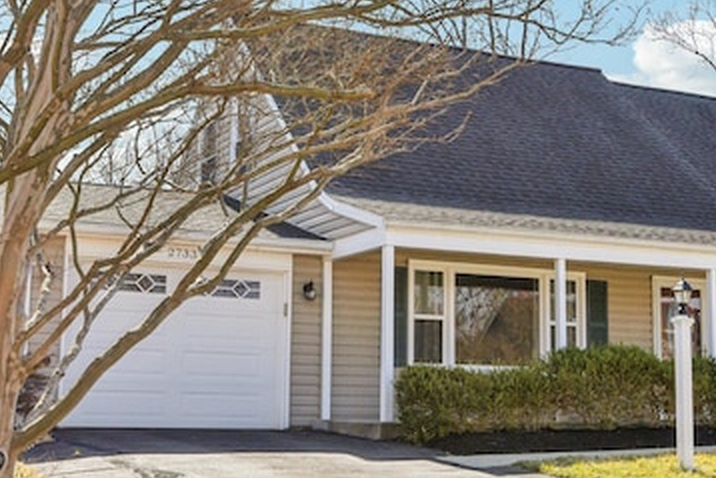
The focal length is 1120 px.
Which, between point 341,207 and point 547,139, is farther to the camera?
point 547,139

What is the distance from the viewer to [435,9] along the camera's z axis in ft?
16.4

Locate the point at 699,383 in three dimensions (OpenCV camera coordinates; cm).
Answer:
(431, 182, 1401)

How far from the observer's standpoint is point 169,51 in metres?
4.51

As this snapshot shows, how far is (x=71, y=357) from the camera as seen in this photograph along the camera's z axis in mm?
5393

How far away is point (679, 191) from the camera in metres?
17.8

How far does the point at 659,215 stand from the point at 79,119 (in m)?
13.7

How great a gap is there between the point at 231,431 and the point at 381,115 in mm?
9692

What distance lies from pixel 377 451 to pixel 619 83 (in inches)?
466

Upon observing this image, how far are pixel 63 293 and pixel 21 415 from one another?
1602 mm

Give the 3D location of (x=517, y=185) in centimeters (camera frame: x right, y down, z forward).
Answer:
(235, -80, 1639)

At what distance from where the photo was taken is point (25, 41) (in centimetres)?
382

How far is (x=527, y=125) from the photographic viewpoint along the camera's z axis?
1821cm

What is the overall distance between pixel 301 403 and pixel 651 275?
235 inches

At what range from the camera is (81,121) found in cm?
436

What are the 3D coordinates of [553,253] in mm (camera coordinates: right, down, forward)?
(2534, 182, 14433)

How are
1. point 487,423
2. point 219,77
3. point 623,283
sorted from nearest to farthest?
point 219,77, point 487,423, point 623,283

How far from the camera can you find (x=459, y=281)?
51.1ft

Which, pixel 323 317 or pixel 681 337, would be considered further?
pixel 323 317

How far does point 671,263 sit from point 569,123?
4.37 meters

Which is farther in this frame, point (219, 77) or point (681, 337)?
point (681, 337)

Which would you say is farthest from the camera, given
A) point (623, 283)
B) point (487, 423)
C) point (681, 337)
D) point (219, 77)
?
point (623, 283)

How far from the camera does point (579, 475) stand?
1007cm
